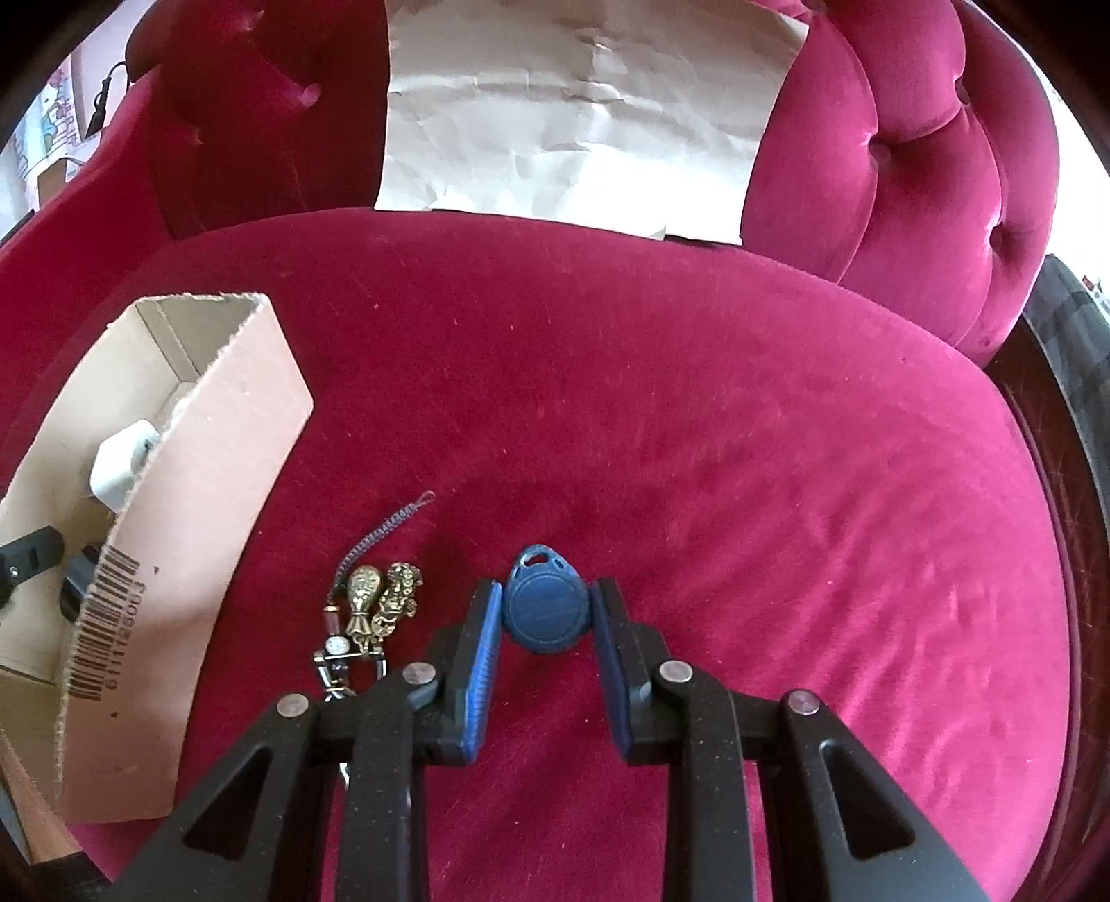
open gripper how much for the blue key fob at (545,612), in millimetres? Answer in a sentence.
The span of the blue key fob at (545,612) from edge to edge is 26 millimetres.
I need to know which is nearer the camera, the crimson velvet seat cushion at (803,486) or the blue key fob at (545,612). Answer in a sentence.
In the comparison between the crimson velvet seat cushion at (803,486) and the blue key fob at (545,612), the closer to the camera is the blue key fob.
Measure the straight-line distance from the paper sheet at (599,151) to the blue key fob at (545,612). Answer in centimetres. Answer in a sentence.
The paper sheet at (599,151) and the blue key fob at (545,612) sit about 33.2 centimetres from each other.
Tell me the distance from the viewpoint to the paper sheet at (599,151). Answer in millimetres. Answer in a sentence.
From the lens, the paper sheet at (599,151) is about 259 millimetres away.
